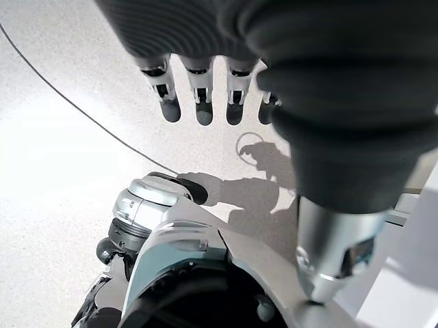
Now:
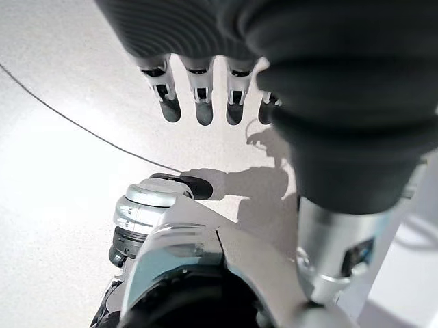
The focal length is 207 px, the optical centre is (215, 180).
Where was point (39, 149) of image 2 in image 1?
[38, 135]
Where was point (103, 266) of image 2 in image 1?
[88, 261]
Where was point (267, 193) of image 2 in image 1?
[261, 204]
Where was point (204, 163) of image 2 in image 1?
[203, 168]
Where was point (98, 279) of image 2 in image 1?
[81, 275]
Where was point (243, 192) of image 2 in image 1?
[237, 201]
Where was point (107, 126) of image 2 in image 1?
[110, 120]
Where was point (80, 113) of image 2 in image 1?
[85, 105]
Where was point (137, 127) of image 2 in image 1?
[140, 125]
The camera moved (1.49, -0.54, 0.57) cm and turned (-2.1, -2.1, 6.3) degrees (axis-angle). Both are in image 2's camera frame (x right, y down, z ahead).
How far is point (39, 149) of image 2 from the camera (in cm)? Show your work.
Same point in image 1: (38, 135)
Lens distortion: small
With the camera's turn undone = (38, 135) rotated by (2.1, 2.1, -6.3) degrees = (45, 147)
Shift in x = 45 - 39 = 6 px, too small to triangulate
Estimated depth: about 58.2 cm
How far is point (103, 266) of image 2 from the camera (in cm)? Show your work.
Same point in image 1: (88, 261)
Lens distortion: small
With the camera's turn undone = (88, 261) rotated by (2.1, 2.1, -6.3) degrees = (109, 263)
Shift in x = 109 - 103 = 6 px, too small to triangulate
Estimated depth: about 62.0 cm
